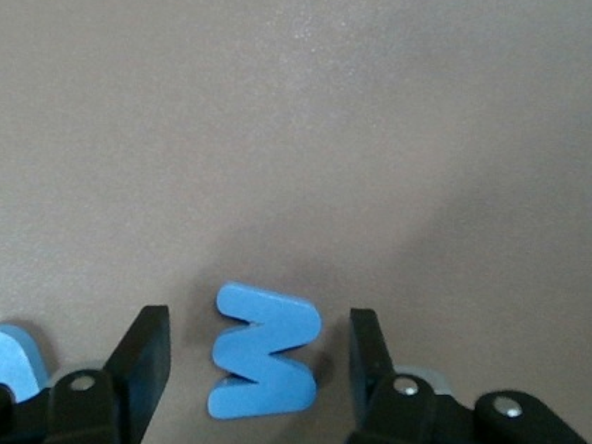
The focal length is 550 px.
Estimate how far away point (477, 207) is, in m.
0.17
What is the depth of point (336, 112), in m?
0.17
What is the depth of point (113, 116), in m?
0.17
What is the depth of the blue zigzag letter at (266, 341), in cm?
16.1
